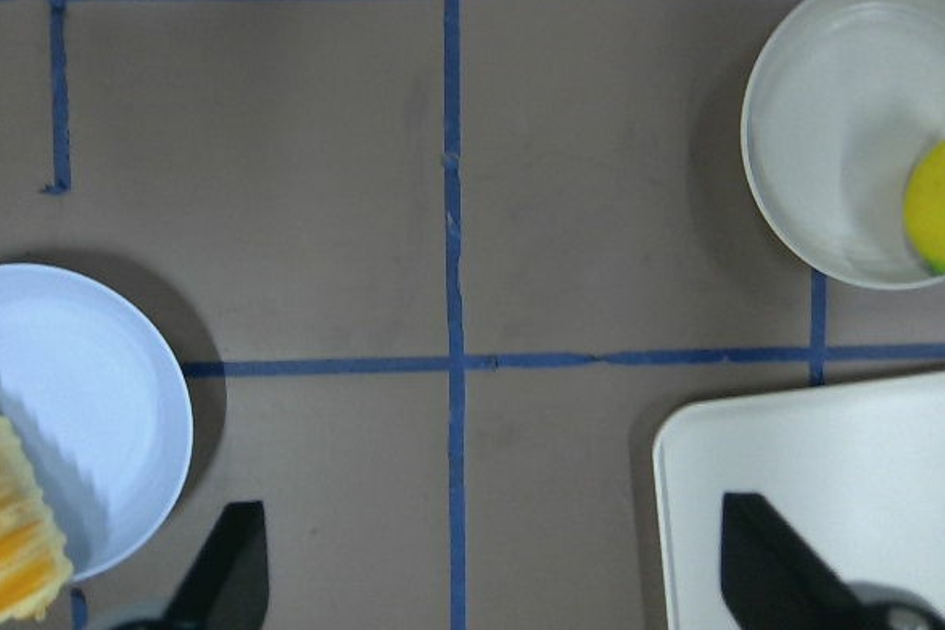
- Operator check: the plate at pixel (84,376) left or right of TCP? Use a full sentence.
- Aligning the TCP with the plate at pixel (84,376) requires a shift to the left.
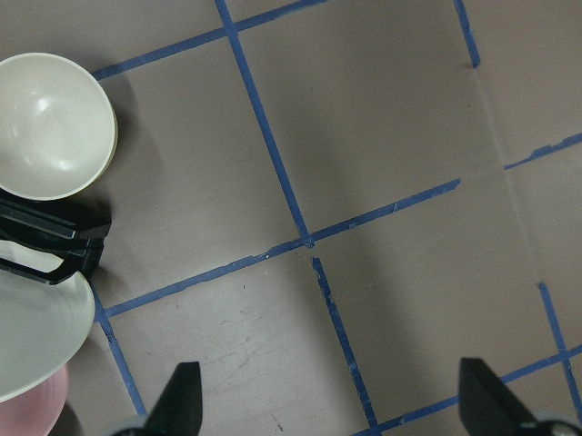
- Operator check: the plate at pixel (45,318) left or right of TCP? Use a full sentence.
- Aligning the TCP with the plate at pixel (45,318) requires a shift to the left.
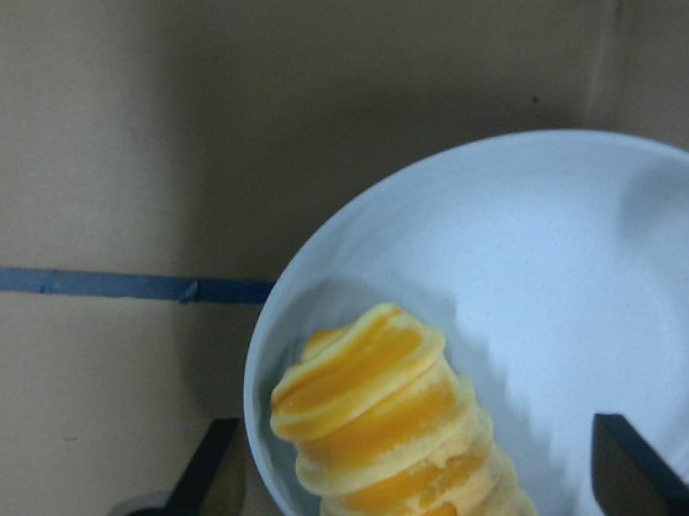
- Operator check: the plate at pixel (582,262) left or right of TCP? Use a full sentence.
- Aligning the TCP with the plate requires a shift to the right.
